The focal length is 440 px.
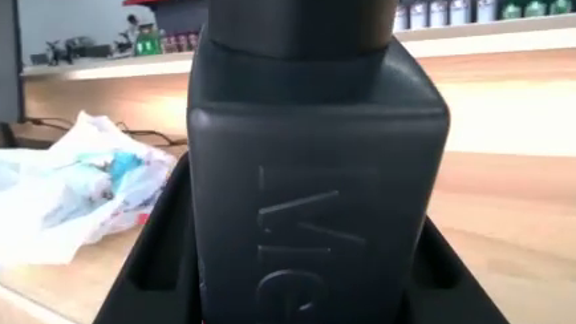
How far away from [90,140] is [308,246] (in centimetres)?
74.1

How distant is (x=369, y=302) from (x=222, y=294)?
0.97 inches

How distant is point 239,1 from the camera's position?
62 millimetres

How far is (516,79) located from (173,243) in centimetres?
60.6

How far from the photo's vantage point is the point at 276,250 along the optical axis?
6.6cm

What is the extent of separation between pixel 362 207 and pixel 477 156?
62.7 centimetres

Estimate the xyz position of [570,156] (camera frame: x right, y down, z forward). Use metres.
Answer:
(0.364, -0.007, 0.595)

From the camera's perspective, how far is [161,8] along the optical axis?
8.941ft

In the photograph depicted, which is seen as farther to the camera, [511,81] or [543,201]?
[511,81]

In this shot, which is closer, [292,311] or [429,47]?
[292,311]

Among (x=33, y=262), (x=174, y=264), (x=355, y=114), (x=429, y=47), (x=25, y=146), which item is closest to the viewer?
(x=355, y=114)

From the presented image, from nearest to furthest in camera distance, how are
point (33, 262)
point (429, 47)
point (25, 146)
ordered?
point (33, 262) < point (429, 47) < point (25, 146)

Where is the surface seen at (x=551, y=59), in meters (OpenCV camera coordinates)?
(0.321, -0.125, 0.563)

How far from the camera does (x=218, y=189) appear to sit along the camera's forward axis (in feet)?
0.197

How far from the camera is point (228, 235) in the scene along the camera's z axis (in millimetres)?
64

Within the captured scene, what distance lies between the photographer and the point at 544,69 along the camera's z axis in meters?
0.571

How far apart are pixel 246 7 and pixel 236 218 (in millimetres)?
30

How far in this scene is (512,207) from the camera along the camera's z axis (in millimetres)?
501

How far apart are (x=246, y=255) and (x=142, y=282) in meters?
0.027

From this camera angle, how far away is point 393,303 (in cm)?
7.4

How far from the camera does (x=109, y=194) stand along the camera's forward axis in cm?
63.3

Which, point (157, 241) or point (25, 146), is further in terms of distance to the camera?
point (25, 146)

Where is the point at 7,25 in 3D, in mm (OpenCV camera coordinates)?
(-551, -268, 806)
